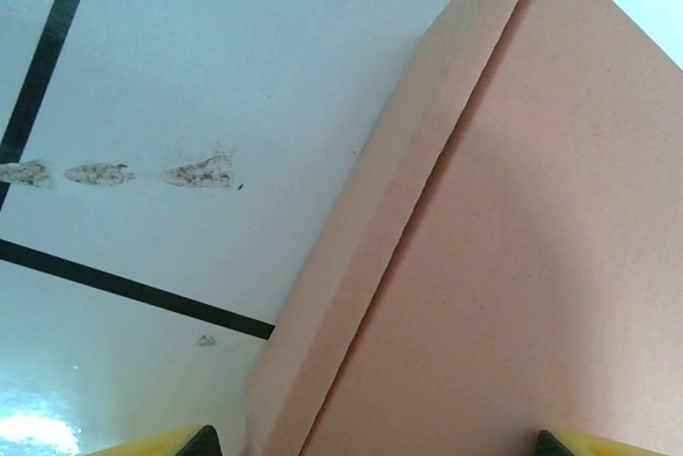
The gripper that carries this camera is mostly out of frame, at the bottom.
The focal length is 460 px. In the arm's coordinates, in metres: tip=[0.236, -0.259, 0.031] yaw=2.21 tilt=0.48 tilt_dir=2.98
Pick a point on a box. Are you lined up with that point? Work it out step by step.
Box: pixel (499, 290)
Where the gripper would land: (375, 448)
Error right in the picture ≈ 0.019 m
Error up in the picture ≈ 0.033 m
Picture right, in the arm's axes = (cos(yaw), sin(yaw)) = (cos(2.21), sin(2.21)) = (-0.597, 0.803)
Picture up, in the arm's axes = (-sin(yaw), cos(yaw)) = (-0.803, -0.597)
Move = error right × picture right + error up × picture up = 0.019 × (-0.597, 0.803) + 0.033 × (-0.803, -0.597) = (-0.038, -0.004) m
New position = tip + move = (0.236, -0.259) + (-0.038, -0.004) = (0.198, -0.263) m
Distance to move = √((-0.038)² + (-0.004)²) = 0.038 m
Lined up (within 0.02 m)? 0.038 ≥ 0.02, so no
